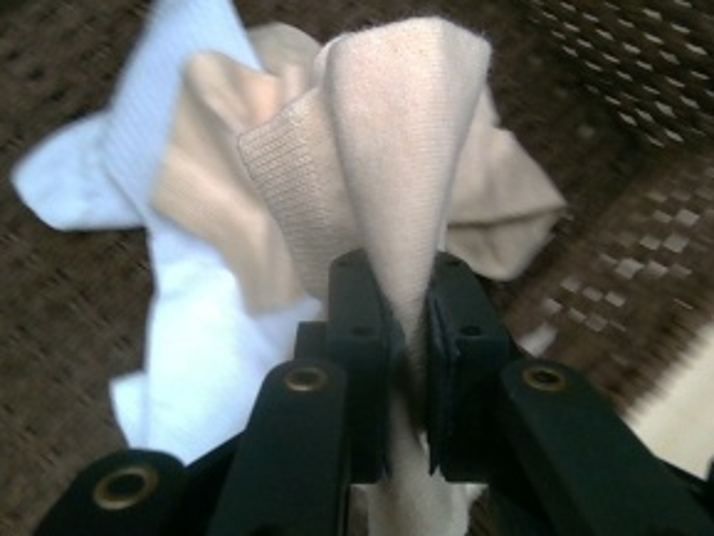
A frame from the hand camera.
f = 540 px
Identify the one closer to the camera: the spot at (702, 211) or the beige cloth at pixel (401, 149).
beige cloth at pixel (401, 149)
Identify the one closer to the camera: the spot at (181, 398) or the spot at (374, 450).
spot at (374, 450)
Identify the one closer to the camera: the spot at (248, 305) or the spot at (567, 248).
spot at (248, 305)
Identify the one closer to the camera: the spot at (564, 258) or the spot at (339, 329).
spot at (339, 329)
